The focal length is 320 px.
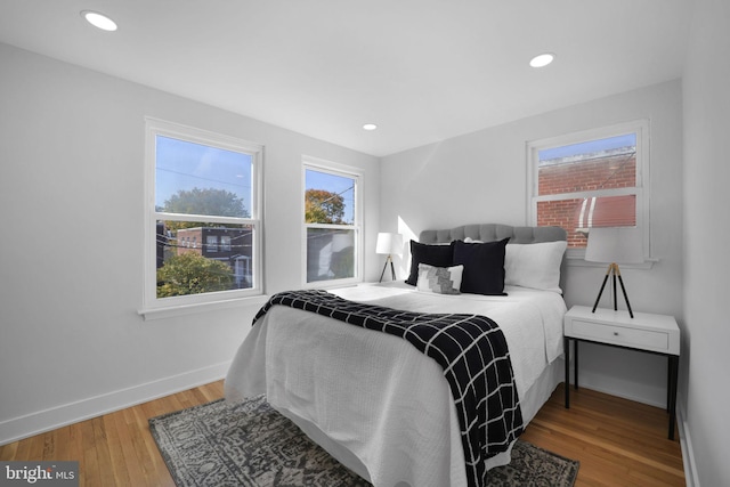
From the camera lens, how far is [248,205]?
329 centimetres

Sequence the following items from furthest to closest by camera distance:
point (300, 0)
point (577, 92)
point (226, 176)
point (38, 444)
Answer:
point (226, 176)
point (577, 92)
point (38, 444)
point (300, 0)

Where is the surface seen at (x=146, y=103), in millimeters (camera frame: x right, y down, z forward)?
(-1737, -1116, 2574)

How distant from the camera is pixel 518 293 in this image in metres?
2.58

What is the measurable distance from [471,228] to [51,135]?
3.52 meters

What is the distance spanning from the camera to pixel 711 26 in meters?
1.26

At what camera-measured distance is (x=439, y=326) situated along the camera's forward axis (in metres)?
1.48

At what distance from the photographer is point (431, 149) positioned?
156 inches

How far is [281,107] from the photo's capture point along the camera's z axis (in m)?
2.95

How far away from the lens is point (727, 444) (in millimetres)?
1016

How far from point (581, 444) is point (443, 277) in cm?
136

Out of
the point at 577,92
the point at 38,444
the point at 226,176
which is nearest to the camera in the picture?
the point at 38,444

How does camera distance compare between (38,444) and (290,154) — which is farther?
(290,154)

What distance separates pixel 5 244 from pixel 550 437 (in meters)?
3.64

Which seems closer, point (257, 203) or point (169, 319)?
point (169, 319)

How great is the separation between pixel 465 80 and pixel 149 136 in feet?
8.38

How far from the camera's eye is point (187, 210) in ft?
9.49

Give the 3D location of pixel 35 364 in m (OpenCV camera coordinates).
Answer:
(-2.16, 0.80, 2.13)

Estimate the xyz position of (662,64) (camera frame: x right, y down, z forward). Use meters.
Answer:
(2.05, -1.24, 2.23)

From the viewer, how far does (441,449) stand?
1.26m

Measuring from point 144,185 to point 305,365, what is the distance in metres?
1.97

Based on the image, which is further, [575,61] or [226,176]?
[226,176]

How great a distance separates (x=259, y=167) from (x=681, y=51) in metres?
3.38
